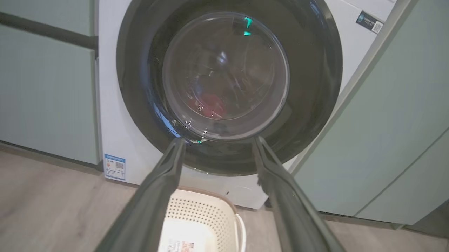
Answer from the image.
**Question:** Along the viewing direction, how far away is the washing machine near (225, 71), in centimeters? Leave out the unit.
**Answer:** 44.0

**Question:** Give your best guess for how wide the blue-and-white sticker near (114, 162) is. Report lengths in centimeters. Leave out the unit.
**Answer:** 7.6

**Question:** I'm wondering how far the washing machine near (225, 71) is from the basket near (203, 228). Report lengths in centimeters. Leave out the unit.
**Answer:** 52.6

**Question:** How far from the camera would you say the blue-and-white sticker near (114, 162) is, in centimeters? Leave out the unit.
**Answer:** 57.7

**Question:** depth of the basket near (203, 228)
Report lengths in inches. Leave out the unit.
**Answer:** 23.3

